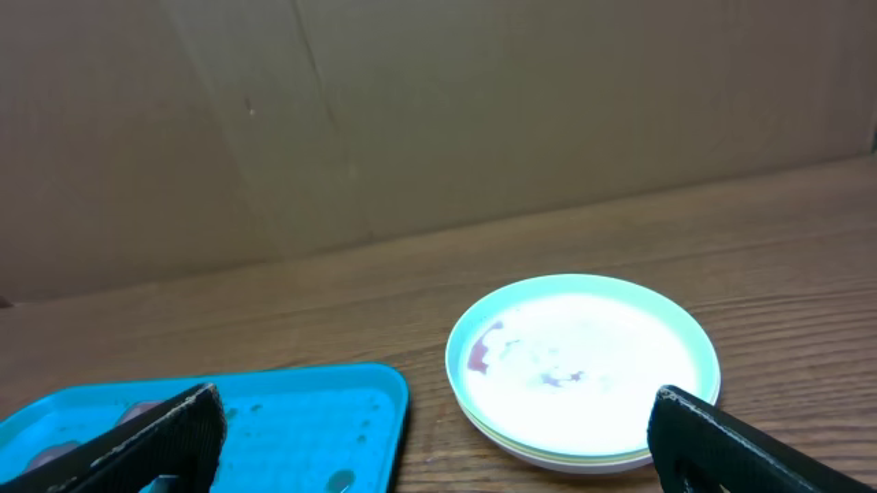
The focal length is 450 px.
Question: How far across, left or right, is the turquoise tray at pixel <315, 418> from the jaws in inches?
Answer: left 4

Question: In the direction the fingers point, how far is the turquoise tray at pixel <315, 418> ahead of the jaws in inches?
Answer: 8

